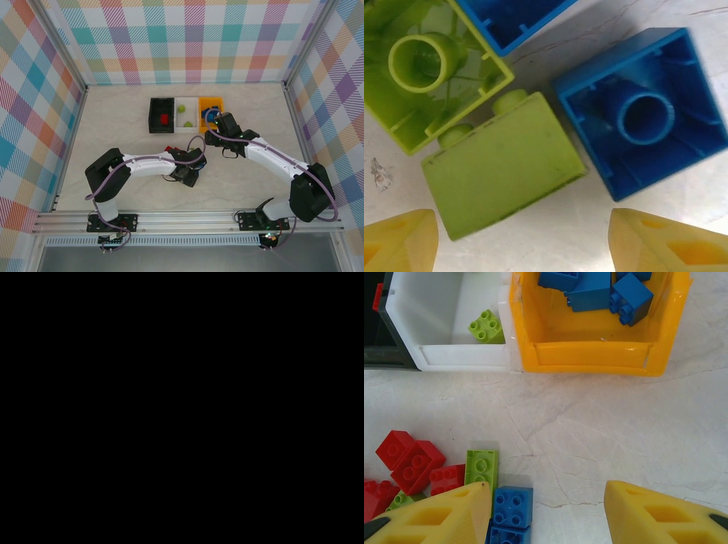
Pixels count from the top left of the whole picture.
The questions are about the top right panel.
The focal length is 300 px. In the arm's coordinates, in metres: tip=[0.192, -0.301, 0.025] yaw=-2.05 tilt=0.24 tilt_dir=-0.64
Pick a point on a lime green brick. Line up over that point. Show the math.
Lime green brick: at (501, 163)
Going straight down, the gripper lands at: (521, 208)
Offset right in the picture ≈ -0.005 m
Offset up in the picture ≈ 0.029 m
Picture right, in the arm's axes = (cos(yaw), sin(yaw)) = (cos(-2.05), sin(-2.05)) = (-0.461, -0.887)
Picture up, in the arm's axes = (-sin(yaw), cos(yaw)) = (0.887, -0.461)
Move = offset right * picture right + offset up * picture up = -0.005 * (-0.461, -0.887) + 0.029 * (0.887, -0.461) = (0.028, -0.009) m
New position = tip + move = (0.192, -0.301) + (0.028, -0.009) = (0.220, -0.310) m
Distance to move = sqrt(0.028^2 + (-0.009)^2) = 0.029 m
Lined up already (within 0.02 m)? 0.029 >= 0.02, so no
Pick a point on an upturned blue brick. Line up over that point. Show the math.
Upturned blue brick: at (640, 113)
Going straight down, the gripper lands at: (521, 208)
Offset right in the picture ≈ 0.033 m
Offset up in the picture ≈ 0.035 m
Picture right, in the arm's axes = (cos(yaw), sin(yaw)) = (cos(-2.05), sin(-2.05)) = (-0.461, -0.887)
Picture up, in the arm's axes = (-sin(yaw), cos(yaw)) = (0.887, -0.461)
Move = offset right * picture right + offset up * picture up = 0.033 * (-0.461, -0.887) + 0.035 * (0.887, -0.461) = (0.016, -0.045) m
New position = tip + move = (0.192, -0.301) + (0.016, -0.045) = (0.208, -0.346) m
Distance to move = sqrt(0.016^2 + (-0.045)^2) = 0.048 m
Lined up already (within 0.02 m)? 0.048 >= 0.02, so no
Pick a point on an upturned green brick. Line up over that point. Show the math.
Upturned green brick: at (413, 63)
Going straight down, the gripper lands at: (521, 208)
Offset right in the picture ≈ -0.028 m
Offset up in the picture ≈ 0.050 m
Picture right, in the arm's axes = (cos(yaw), sin(yaw)) = (cos(-2.05), sin(-2.05)) = (-0.461, -0.887)
Picture up, in the arm's axes = (-sin(yaw), cos(yaw)) = (0.887, -0.461)
Move = offset right * picture right + offset up * picture up = -0.028 * (-0.461, -0.887) + 0.050 * (0.887, -0.461) = (0.057, 0.002) m
New position = tip + move = (0.192, -0.301) + (0.057, 0.002) = (0.249, -0.299) m
Distance to move = sqrt(0.057^2 + 0.002^2) = 0.057 m
Lined up already (within 0.02 m)? 0.057 >= 0.02, so no
